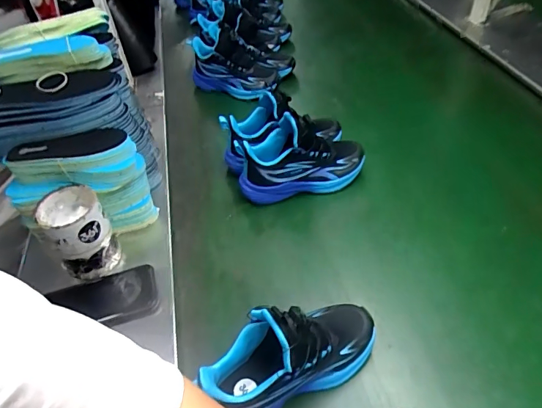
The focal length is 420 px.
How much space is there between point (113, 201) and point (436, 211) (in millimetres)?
527

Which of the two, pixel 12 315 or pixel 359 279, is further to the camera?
pixel 359 279

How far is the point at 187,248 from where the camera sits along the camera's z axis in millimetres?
678

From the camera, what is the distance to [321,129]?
2.544 feet

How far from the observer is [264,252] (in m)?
0.656

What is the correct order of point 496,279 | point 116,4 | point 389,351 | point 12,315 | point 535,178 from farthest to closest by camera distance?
point 116,4, point 535,178, point 496,279, point 389,351, point 12,315

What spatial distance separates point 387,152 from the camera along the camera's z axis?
0.805m

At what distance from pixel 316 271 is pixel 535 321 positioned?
0.294 metres

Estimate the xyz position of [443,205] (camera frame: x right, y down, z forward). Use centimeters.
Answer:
(29.5, 0.3, 71.2)

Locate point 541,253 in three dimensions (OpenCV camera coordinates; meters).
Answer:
(0.403, 0.074, 0.621)

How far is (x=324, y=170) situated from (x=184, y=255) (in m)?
0.273

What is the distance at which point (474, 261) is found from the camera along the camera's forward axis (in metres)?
0.630

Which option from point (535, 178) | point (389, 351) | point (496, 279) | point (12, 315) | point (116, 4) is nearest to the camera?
point (12, 315)

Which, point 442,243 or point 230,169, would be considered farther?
point 230,169

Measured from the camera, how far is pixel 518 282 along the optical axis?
0.596 meters

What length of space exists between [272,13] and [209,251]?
0.854 metres

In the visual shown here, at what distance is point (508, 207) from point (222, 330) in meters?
0.508

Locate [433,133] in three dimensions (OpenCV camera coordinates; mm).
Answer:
(319, -138, 815)

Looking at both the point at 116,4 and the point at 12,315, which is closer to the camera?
the point at 12,315

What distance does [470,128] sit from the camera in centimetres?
80.9

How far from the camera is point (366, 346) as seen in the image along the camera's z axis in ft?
1.635

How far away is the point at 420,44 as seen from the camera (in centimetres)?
107.4

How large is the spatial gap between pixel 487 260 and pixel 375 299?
7.54 inches
